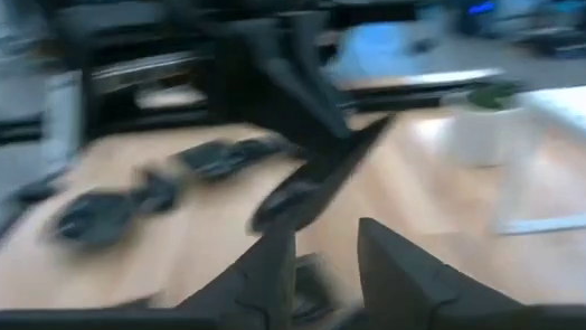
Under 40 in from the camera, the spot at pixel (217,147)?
Yes.
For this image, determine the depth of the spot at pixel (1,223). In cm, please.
41.6 cm.
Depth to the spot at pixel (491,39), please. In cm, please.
407.9 cm.
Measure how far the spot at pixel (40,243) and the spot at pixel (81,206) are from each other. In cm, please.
5.5 cm.
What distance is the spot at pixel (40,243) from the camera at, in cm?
37.9 cm.
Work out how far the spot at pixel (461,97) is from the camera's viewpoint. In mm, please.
455 mm.
